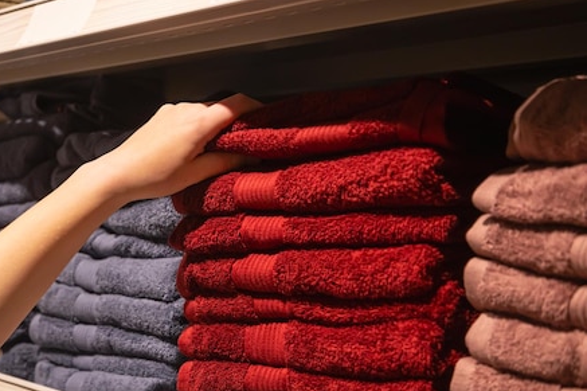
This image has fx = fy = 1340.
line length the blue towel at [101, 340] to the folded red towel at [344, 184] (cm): 42.5
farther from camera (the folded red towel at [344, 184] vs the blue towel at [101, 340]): blue towel
